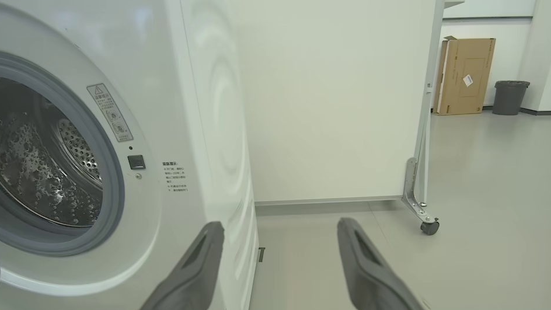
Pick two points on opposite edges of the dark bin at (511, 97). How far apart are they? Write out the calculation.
Physical size ≈ 24.0 cm
Edge pixels: (495, 96), (522, 99)
Size in pixels = √((522 − 495)² + (99 − 96)²) = 27 px
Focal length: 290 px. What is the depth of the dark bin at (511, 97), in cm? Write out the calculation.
Depth = focal length × physical size / size in pixels = 290 × 24.0 / 27 = 257.8 cm
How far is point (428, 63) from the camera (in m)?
0.926
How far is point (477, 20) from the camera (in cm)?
259.0
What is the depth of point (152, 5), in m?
0.318
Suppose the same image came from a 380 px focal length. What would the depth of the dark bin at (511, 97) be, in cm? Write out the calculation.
Depth = focal length × physical size / size in pixels = 380 × 24.0 / 27 = 337.8 cm
